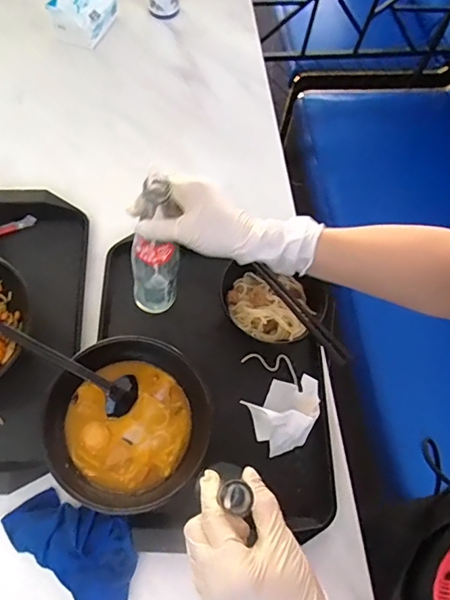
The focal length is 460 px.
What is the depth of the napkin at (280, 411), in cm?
57.9
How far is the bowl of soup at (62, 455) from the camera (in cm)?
55.3
